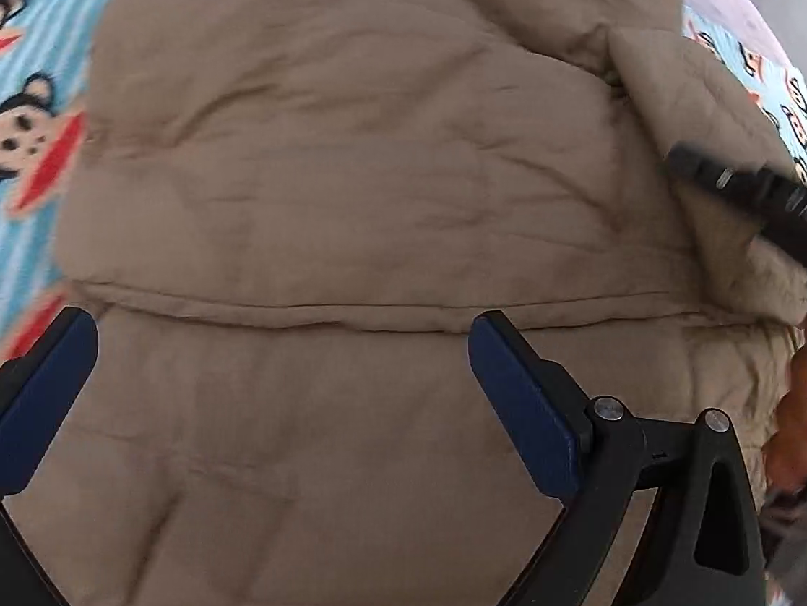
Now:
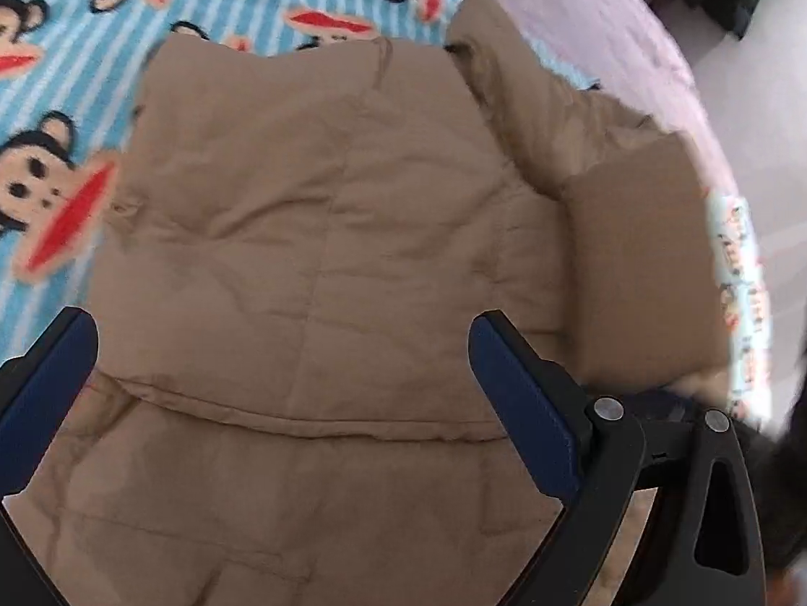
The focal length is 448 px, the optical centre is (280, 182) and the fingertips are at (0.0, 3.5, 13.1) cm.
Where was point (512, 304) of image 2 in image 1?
[512, 167]
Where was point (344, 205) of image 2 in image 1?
[287, 89]
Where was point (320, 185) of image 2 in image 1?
[260, 75]
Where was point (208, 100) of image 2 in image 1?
[145, 24]
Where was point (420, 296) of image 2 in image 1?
[386, 167]
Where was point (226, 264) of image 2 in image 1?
[180, 165]
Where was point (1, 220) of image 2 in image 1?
out of view
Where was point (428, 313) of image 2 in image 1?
[398, 184]
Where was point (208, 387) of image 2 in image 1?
[162, 279]
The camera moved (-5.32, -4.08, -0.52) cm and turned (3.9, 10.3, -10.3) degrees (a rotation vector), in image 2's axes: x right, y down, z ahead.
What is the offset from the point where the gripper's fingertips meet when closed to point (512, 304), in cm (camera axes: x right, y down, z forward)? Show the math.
Match in image 1: (512, 167)
Lens distortion: too large to triangulate
Estimated depth ≈ 20.1 cm
Right of the camera ≈ 11.9 cm
Down from the camera ≈ 6.2 cm
From the fingertips = (right, down, depth) − fingertips = (11.9, 6.2, 20.1) − (0.0, 3.5, 13.1) = (11.9, 2.7, 7.0) cm
Between the fingers? no
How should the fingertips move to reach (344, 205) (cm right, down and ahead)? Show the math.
Match in image 1: (287, 89)
Lens distortion: small
With the camera's turn undone = (287, 89) rotated by (-3.9, -10.3, 10.3) degrees = (220, 115)
Parallax in x = 220 − 344 = -124 px
Pixels from centre = 220 − 280 = -60 px
Depth = (focal length × move right − pixels from centre × move ahead) ÷ parallax = (448 × (-5.32) − (-60) × (-0.52)) ÷ (-124) = (-2383.36 − 31.2) ÷ (-124) = -2414.56 ÷ (-124) = 19.5 cm
Right of the camera = (x − centre x) × depth ÷ focal length = (344 − 280) × 19.5 ÷ 448 = 2.8 cm
Down from the camera = (y − centre y) × depth ÷ focal length = (205 − 182) × 19.5 ÷ 448 = 1.0 cm
From the fingertips = (right, down, depth) − fingertips = (2.8, 1.0, 19.5) − (0.0, 3.5, 13.1) = (2.8, -2.5, 6.4) cm
Between the fingers? no
